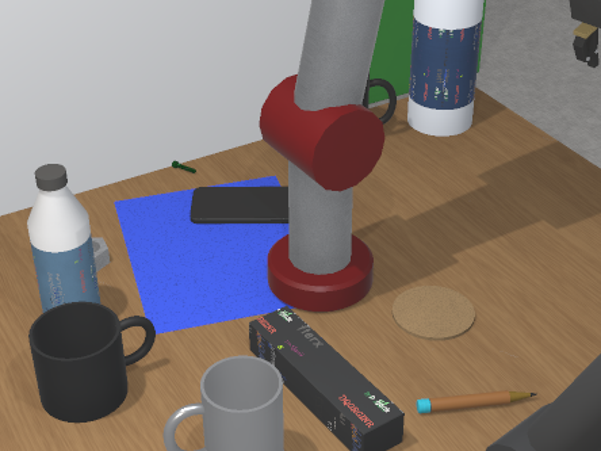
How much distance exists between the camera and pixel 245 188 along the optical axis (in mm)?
1345

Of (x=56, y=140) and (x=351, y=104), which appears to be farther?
(x=56, y=140)

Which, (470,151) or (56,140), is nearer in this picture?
(470,151)

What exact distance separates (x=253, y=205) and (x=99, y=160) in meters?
0.491

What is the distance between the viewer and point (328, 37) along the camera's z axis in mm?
1019

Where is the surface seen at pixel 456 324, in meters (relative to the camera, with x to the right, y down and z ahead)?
(0.163, 0.103, 1.139)

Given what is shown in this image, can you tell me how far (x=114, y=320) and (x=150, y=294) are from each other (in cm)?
15.1

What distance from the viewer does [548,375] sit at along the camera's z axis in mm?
1081

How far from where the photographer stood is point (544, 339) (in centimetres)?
112.6

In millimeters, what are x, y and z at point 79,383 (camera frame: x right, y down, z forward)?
(-204, 146, 1000)

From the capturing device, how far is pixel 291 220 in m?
1.143

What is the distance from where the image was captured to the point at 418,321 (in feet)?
3.750

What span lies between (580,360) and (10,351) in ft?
1.898

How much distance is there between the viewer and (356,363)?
1.096m

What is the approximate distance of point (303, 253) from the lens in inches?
45.24

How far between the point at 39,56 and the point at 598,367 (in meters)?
1.069

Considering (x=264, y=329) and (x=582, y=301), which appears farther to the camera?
(x=582, y=301)
